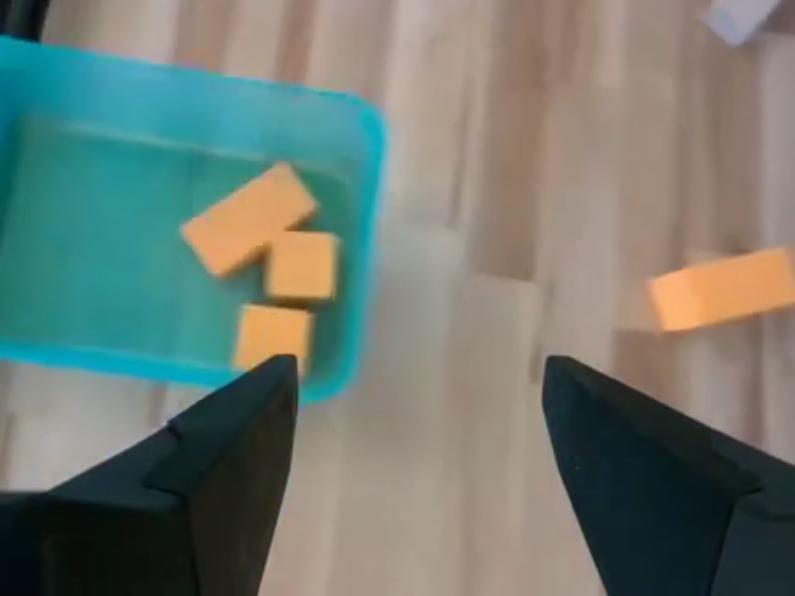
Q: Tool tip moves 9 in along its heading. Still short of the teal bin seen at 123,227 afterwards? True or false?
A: false
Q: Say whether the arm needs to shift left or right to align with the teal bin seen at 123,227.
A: Left for the teal bin seen at 123,227.
